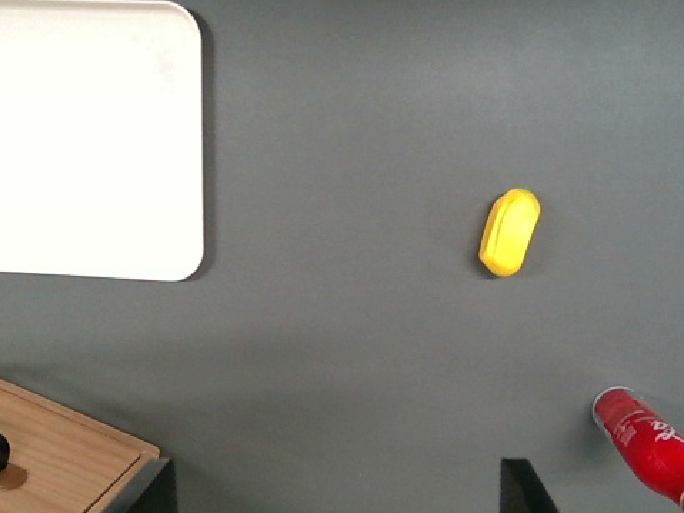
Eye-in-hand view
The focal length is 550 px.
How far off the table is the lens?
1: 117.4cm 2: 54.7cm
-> 2
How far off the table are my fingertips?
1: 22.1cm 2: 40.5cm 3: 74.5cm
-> 2
